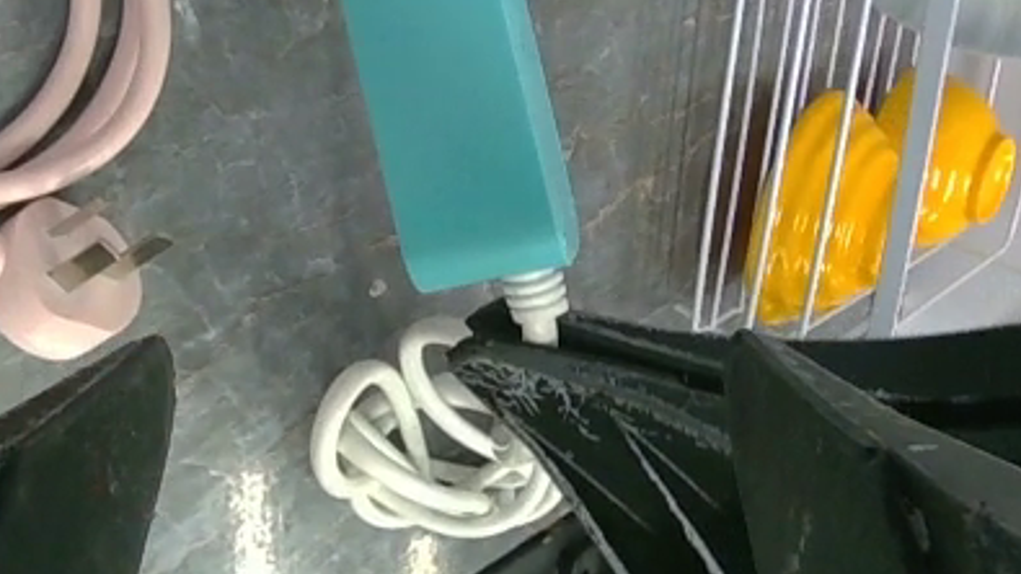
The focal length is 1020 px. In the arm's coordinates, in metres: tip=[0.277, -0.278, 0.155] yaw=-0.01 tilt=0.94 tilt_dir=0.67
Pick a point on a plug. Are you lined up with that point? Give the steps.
Plug: pixel (65, 290)
Where the gripper would land if lowered vertically: (48, 170)
Error right in the picture ≈ -0.005 m
Error up in the picture ≈ -0.025 m
Picture right, in the arm's axes = (cos(yaw), sin(yaw)) = (cos(-0.01), sin(-0.01)) = (1.000, -0.010)
Picture up, in the arm's axes = (-sin(yaw), cos(yaw)) = (0.010, 1.000)
Move = error right · picture right + error up · picture up = -0.005 · (1.000, -0.010) + (-0.025) · (0.010, 1.000) = (-0.005, -0.025) m
New position = tip + move = (0.277, -0.278) + (-0.005, -0.025) = (0.272, -0.303) m
Length of the move = √((-0.005)² + (-0.025)²) = 0.025 m
Lined up (within 0.02 m)? 0.025 ≥ 0.02, so no
